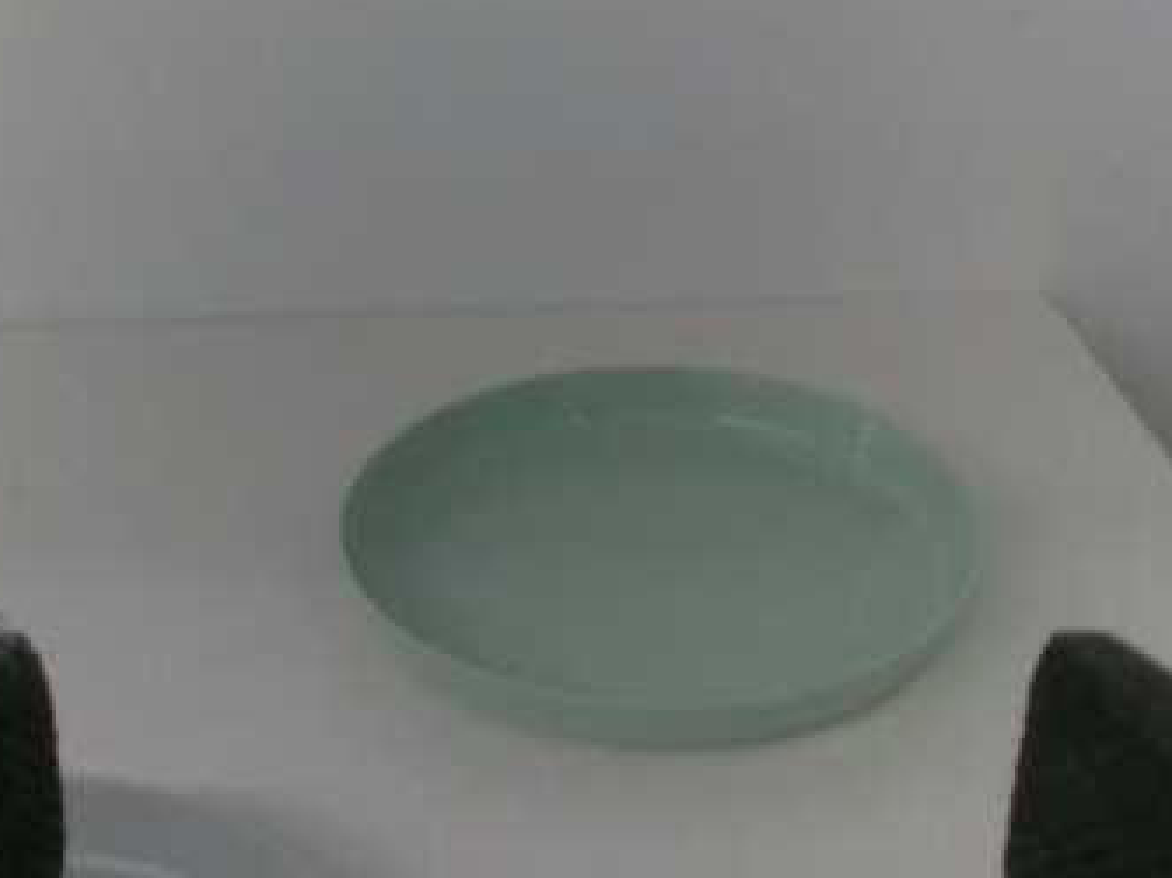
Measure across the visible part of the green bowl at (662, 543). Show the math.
True size ≈ 18.5 cm
Edge pixels: (343, 543), (976, 570)
Size in pixels = √((976 - 343)² + (570 - 543)²) = 634 px
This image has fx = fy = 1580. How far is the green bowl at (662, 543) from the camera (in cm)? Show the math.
Distance from the camera = focal length × true size / size in pixels = 1580 × 18.5 / 634 = 46.1 cm
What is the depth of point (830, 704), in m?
0.41
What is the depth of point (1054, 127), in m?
0.61
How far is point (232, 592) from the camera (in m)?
0.47
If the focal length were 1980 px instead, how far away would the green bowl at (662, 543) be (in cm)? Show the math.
Distance from the camera = focal length × true size / size in pixels = 1980 × 18.5 / 634 = 57.8 cm
